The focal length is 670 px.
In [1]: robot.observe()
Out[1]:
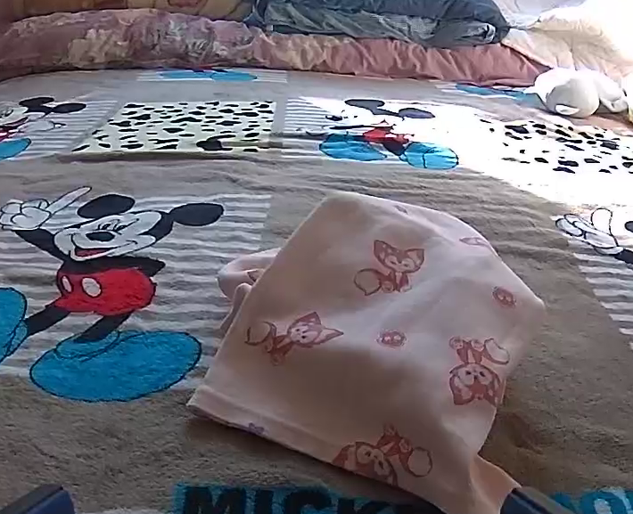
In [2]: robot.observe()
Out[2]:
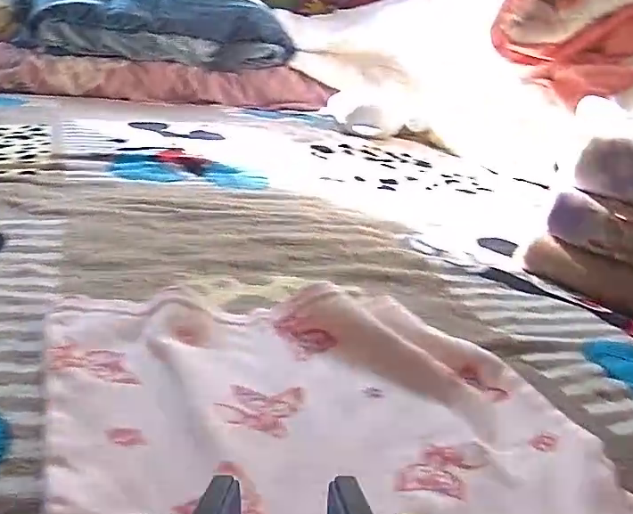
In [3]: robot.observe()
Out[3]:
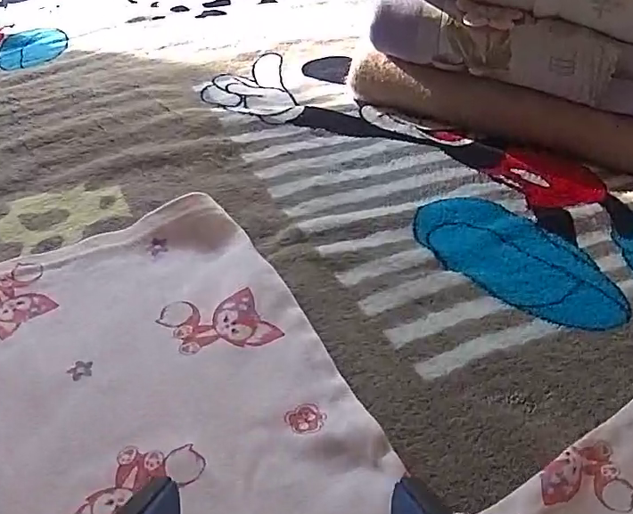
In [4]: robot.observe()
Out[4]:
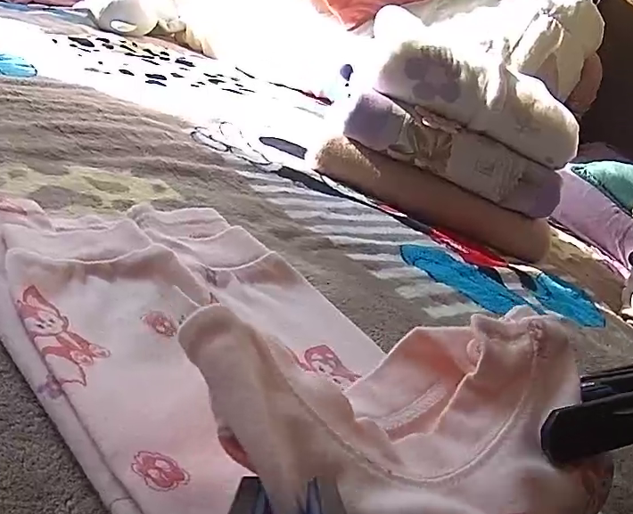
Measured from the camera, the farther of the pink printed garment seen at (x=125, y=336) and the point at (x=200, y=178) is the point at (x=200, y=178).
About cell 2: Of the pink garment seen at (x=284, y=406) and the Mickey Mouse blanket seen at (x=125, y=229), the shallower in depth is the pink garment.
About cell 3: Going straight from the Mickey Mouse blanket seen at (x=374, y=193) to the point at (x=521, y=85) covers 140 mm.
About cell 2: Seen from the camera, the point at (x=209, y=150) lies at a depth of 854 mm.
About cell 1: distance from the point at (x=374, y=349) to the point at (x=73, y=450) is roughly 175 mm
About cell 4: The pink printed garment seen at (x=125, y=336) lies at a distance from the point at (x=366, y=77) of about 413 mm.
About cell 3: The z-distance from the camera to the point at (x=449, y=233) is 356 mm.
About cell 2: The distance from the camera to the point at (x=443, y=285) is 525 mm.
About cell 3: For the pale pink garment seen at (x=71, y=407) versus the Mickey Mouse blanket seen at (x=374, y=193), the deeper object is the Mickey Mouse blanket.
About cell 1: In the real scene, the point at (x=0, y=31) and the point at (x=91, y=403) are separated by 1321 mm, point to point.
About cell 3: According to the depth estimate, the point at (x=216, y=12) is 644 mm from the camera.
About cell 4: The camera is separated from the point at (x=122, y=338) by 229 mm.
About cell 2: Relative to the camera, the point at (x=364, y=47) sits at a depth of 1367 mm.
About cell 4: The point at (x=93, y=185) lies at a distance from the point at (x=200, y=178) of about 101 mm.
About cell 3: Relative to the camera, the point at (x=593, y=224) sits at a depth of 372 mm.
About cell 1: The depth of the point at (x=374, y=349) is 358 mm.
